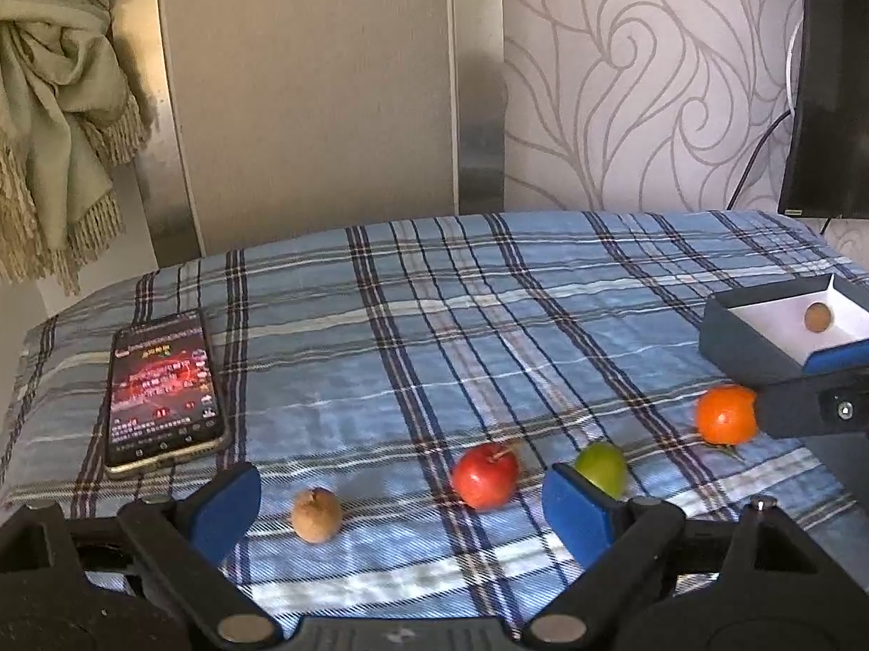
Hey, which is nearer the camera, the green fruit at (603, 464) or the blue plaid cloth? The green fruit is nearer the lens.
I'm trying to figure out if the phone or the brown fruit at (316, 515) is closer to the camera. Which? The brown fruit is closer to the camera.
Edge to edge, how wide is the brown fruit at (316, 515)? About 2.2 centimeters across.
